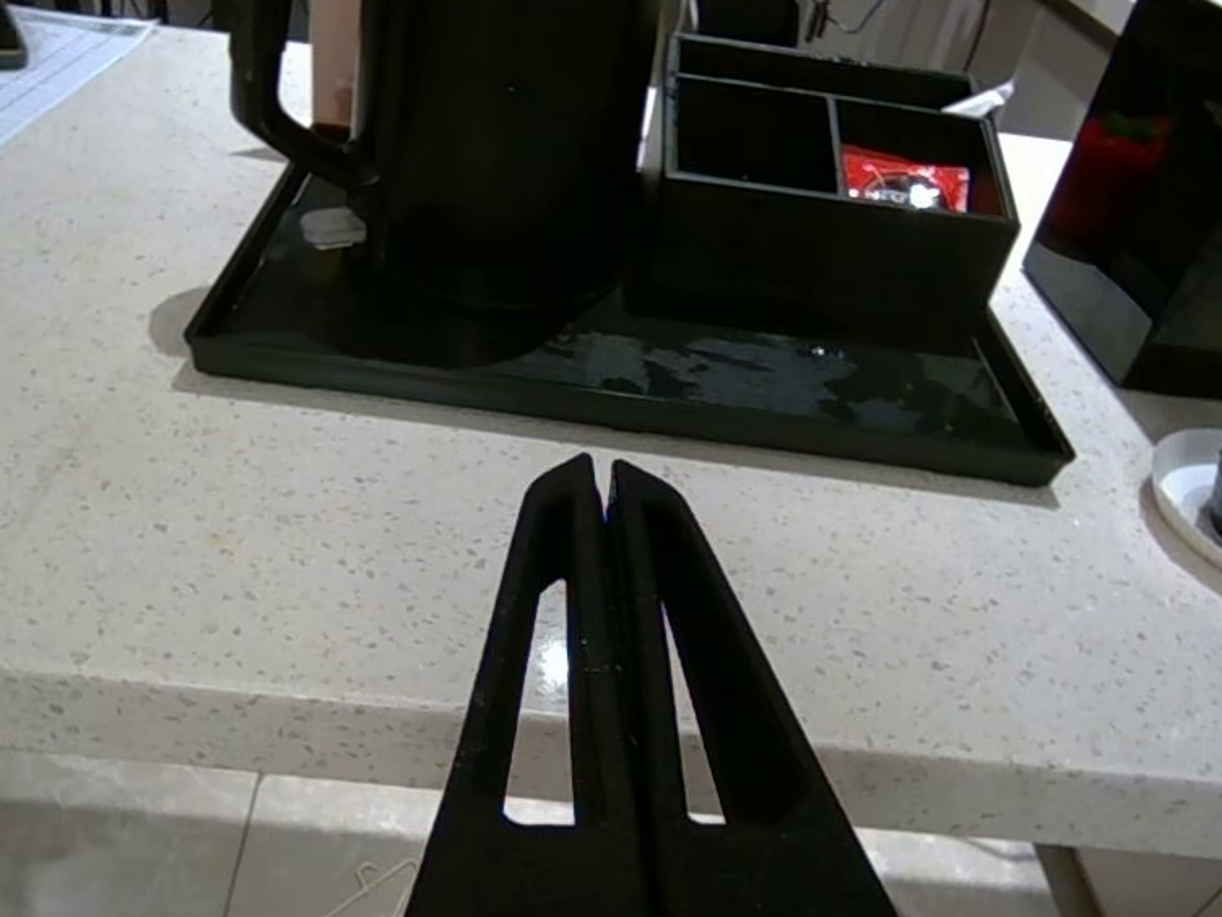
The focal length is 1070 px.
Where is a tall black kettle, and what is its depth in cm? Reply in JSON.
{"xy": [506, 36], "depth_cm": 40.8}
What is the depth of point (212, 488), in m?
0.367
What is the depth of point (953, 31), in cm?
169.4
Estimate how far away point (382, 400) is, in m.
0.421
